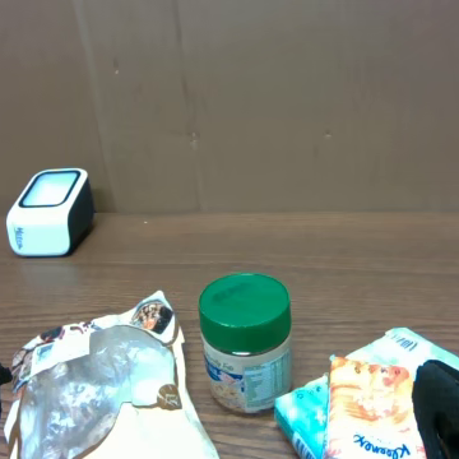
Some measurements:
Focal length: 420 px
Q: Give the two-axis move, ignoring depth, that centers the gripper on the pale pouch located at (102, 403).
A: 3.2 inches left, 6.4 inches down
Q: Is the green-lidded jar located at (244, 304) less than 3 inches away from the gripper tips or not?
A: no
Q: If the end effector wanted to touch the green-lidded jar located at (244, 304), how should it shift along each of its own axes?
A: 0.7 inches right, 3.9 inches down, 6.8 inches forward
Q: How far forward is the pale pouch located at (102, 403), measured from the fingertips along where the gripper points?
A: 5.5 inches
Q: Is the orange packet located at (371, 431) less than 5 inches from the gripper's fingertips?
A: no
